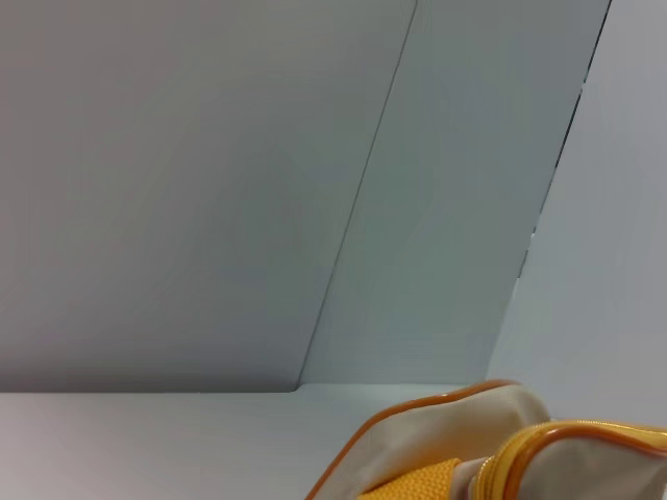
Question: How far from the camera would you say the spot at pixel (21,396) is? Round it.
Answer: I'd say 45 cm.

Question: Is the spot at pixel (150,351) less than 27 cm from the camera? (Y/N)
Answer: N

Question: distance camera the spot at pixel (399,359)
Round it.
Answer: 79 cm, roughly.

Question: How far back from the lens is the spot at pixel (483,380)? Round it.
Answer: Maybe 96 cm.

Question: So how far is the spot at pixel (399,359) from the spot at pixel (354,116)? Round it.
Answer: About 32 cm, straight-line.

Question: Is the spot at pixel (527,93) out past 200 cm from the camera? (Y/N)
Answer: N

